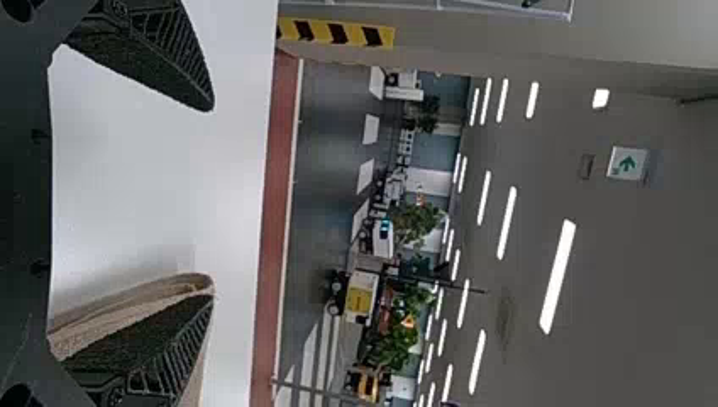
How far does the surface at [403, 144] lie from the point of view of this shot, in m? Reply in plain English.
Relative to the camera, the surface at [403, 144] sits at a depth of 13.525 m.

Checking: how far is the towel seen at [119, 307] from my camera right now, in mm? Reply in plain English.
In camera coordinates, the towel seen at [119, 307] has a depth of 288 mm.

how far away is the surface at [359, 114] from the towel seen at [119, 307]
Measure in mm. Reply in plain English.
Measured in 3D, the distance from the towel seen at [119, 307] to the surface at [359, 114] is 5874 mm.

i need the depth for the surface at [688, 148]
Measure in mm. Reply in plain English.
Along the camera's viewing axis, the surface at [688, 148] is 2326 mm out.

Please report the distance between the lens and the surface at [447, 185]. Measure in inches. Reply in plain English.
From where the picture was taken, the surface at [447, 185] is about 529.0 in away.

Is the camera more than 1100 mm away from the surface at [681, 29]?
Yes

